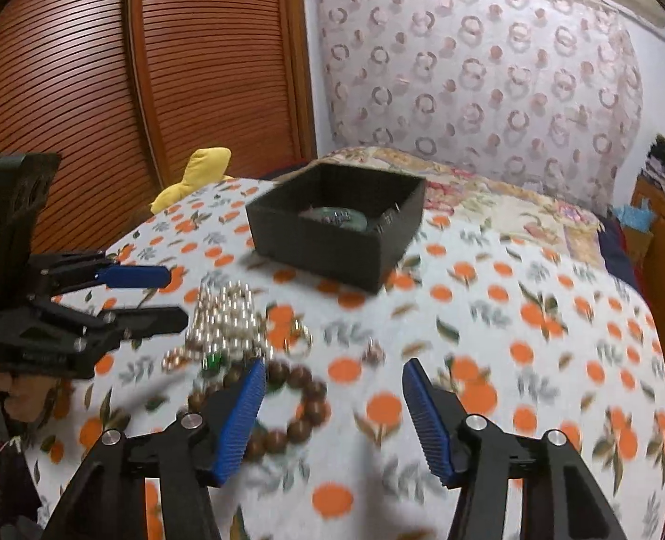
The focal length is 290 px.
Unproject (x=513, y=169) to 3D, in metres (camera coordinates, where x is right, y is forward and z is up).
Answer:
(1.235, 1.640, 0.720)

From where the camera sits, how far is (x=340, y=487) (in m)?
0.12

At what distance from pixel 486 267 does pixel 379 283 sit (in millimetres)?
113

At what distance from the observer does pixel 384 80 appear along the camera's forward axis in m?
1.74

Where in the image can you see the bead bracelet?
[298, 406]

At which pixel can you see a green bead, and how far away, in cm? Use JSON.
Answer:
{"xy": [213, 363], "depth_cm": 17.9}

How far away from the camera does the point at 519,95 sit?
52.18 inches

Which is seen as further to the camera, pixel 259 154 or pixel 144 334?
pixel 259 154

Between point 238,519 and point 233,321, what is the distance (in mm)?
132

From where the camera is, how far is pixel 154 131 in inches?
27.19

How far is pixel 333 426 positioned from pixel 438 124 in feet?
6.85

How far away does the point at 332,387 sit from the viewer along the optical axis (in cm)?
16.8

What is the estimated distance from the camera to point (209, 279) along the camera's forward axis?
10.27 inches

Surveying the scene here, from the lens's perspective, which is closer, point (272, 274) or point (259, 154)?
point (272, 274)

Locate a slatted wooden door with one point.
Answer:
[100, 93]

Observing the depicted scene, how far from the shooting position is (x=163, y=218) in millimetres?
390

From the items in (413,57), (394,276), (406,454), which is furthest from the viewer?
(413,57)

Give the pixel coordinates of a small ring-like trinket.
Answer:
[373,352]

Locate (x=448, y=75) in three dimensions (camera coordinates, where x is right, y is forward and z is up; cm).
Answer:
(76.3, 150.3, 131.8)

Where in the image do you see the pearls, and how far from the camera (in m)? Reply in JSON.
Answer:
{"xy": [227, 315], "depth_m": 0.202}

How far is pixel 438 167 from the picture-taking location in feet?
4.21
